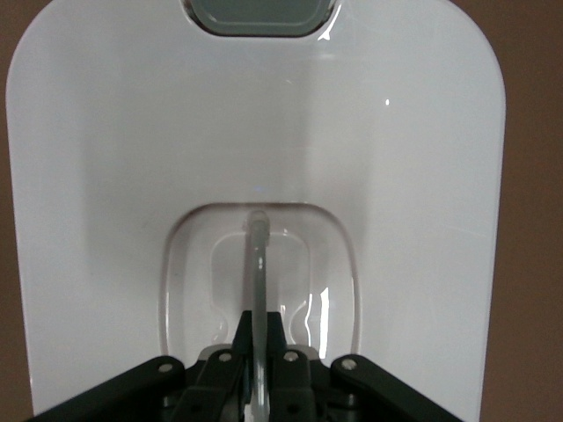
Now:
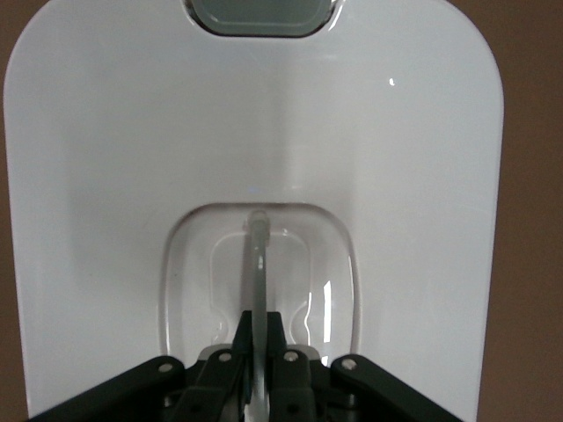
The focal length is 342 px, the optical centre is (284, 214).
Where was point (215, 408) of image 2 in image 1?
on the gripper
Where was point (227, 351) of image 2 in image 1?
on the gripper
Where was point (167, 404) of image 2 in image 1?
on the gripper
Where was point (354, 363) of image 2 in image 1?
on the gripper
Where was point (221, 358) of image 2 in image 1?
on the gripper
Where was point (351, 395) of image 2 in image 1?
on the gripper
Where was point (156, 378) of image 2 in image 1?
on the gripper
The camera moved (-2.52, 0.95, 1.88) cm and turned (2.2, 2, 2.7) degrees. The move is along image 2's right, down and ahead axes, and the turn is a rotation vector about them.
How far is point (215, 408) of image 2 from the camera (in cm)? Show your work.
In image 1: it moves with the camera, so can't triangulate
Depth by eye: about 8.5 cm
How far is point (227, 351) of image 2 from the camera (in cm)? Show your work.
In image 1: it moves with the camera, so can't triangulate
Depth by eye: about 12.1 cm
